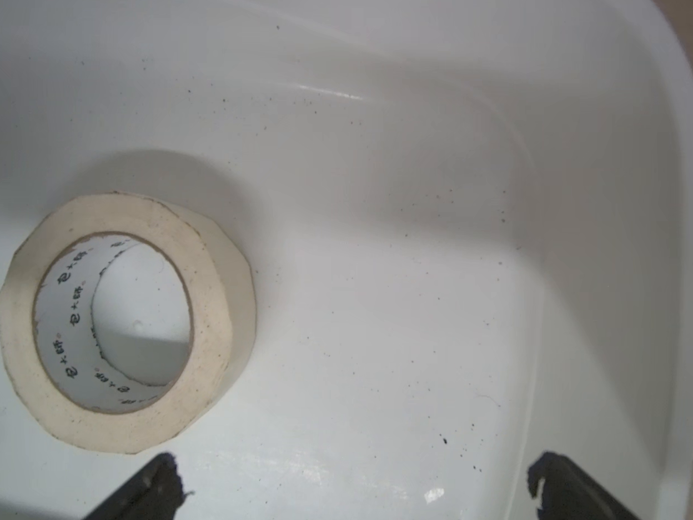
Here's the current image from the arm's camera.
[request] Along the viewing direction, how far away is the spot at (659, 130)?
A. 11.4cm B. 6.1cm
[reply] A. 11.4cm
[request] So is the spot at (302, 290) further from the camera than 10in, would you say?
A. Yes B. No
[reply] B. No
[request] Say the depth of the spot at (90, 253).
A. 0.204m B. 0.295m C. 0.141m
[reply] A. 0.204m
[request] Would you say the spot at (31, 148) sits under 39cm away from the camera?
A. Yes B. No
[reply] A. Yes
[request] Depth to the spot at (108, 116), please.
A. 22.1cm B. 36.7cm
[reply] A. 22.1cm
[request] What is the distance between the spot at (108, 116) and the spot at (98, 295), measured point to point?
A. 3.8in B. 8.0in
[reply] A. 3.8in
